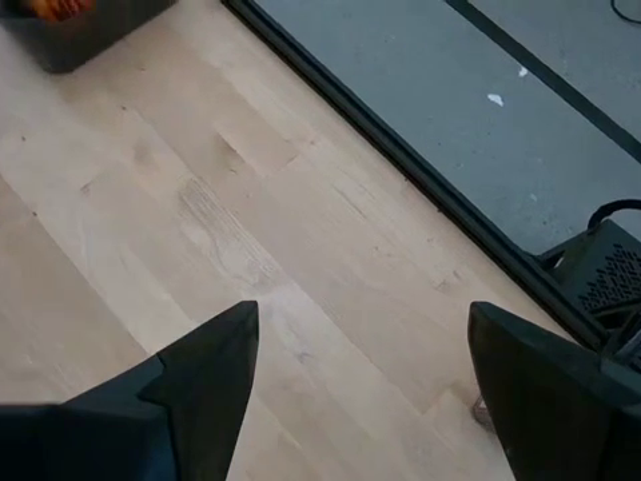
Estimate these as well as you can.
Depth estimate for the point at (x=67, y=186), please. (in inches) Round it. I'd say 17in.
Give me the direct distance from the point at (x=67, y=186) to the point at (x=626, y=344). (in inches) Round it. That's roughly 21in.
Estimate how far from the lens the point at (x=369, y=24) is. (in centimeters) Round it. 159cm.
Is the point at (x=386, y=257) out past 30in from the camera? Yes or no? No
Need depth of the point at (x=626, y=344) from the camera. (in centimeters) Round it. Around 38cm.
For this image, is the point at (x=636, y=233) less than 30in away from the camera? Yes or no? No
